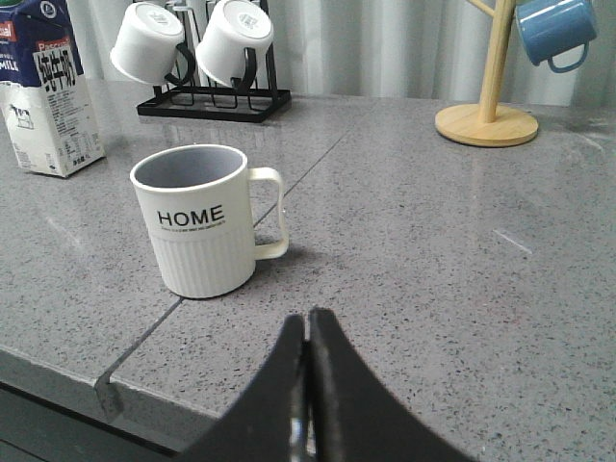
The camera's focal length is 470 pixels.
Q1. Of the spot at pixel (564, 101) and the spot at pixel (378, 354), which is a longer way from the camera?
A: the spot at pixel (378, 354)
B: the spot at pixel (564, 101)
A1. B

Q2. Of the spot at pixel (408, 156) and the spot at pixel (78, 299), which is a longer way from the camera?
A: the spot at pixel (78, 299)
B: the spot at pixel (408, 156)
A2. B

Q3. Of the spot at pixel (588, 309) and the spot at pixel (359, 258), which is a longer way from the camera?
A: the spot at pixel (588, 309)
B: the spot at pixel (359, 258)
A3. B

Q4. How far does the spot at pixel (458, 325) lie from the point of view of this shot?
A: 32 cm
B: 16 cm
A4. A

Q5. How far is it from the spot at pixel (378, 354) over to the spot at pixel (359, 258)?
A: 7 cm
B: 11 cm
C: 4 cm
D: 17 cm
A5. B

